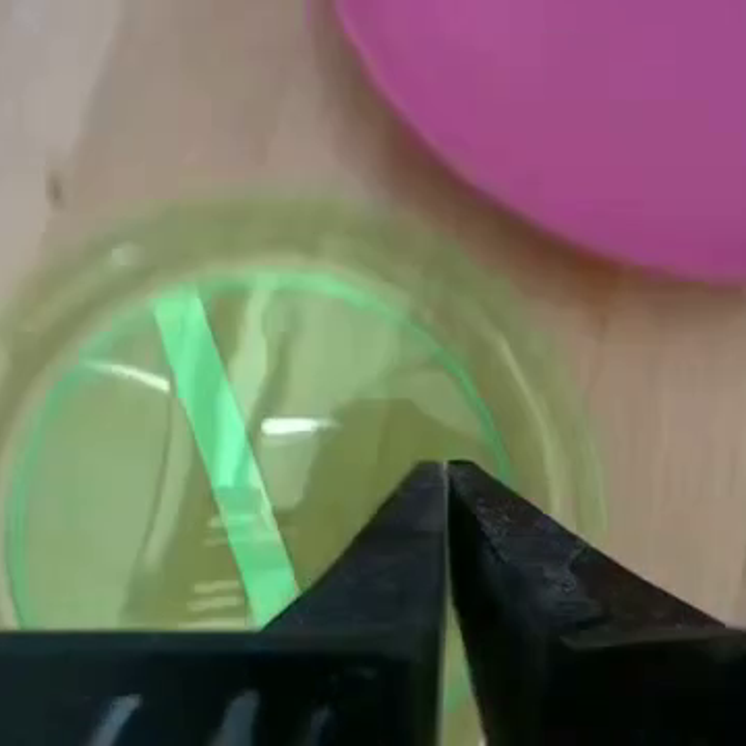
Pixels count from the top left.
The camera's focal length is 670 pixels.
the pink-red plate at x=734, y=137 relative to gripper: Right: 7 centimeters / up: 6 centimeters / forward: 7 centimeters.
